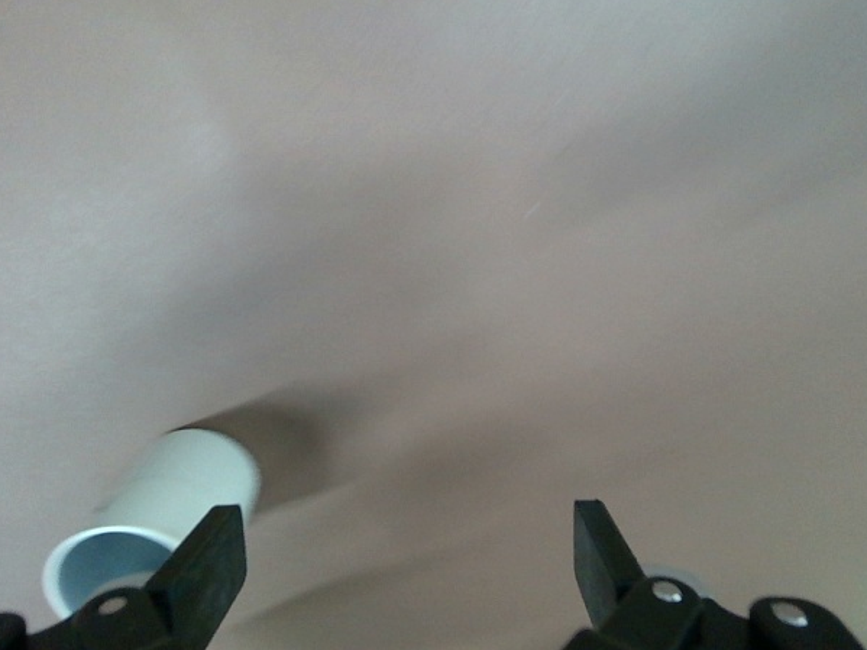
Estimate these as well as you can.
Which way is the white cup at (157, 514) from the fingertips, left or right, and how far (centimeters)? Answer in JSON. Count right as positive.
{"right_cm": -14.3}
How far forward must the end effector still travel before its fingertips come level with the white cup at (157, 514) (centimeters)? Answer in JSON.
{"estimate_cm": 12.5}
